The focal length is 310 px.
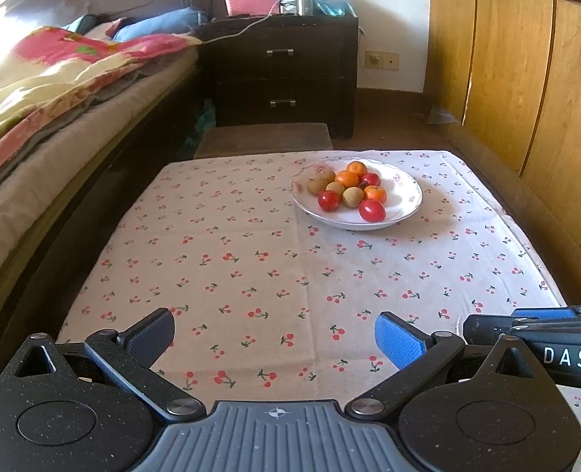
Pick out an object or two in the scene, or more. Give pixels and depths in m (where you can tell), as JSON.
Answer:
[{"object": "low wooden stool", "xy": [265, 139], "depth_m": 0.635}, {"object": "bed", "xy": [27, 135], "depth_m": 0.280}, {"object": "cherry-print cloth", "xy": [278, 277], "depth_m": 0.339}, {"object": "white plate", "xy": [408, 206]}, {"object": "dark nightstand", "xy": [282, 72], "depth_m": 1.024}]

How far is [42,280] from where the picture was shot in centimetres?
27.0

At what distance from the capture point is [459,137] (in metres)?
1.15

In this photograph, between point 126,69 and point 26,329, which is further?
point 126,69

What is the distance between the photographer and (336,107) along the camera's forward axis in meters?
1.12

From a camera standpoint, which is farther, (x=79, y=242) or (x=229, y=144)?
(x=229, y=144)

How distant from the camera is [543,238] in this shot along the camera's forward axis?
69.4 centimetres

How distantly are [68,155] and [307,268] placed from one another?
0.35 metres

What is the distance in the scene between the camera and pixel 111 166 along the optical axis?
17.50 inches

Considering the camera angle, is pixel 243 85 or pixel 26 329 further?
pixel 243 85

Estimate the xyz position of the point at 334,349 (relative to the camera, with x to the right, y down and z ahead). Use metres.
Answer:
(0.041, 0.102, 0.267)

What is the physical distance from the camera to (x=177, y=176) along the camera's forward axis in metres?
0.53

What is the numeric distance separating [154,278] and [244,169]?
10.91 inches

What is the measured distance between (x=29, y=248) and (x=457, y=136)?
1421mm

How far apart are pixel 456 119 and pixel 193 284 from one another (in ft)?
4.20

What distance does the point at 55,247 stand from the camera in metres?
0.30

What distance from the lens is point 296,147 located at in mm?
603

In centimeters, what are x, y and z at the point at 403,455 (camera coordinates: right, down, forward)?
(2.2, 4.1, 4.5)
